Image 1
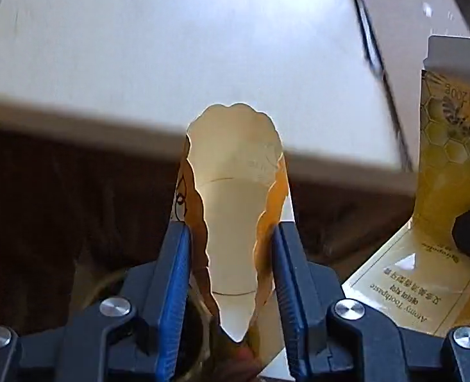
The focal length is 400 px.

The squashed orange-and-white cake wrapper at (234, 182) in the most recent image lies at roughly 108 mm from the camera.
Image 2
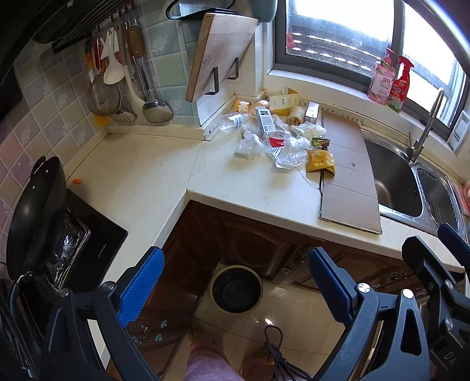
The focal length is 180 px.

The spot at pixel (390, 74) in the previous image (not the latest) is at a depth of 294 mm.
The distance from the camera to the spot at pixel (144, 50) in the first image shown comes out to 249 mm.
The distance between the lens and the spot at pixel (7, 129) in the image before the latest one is 223 mm.
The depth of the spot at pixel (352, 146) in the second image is 475 mm.
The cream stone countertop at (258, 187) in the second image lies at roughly 401 mm from the camera.
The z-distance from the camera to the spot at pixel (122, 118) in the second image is 502 mm.
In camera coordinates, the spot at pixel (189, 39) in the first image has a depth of 261 mm.
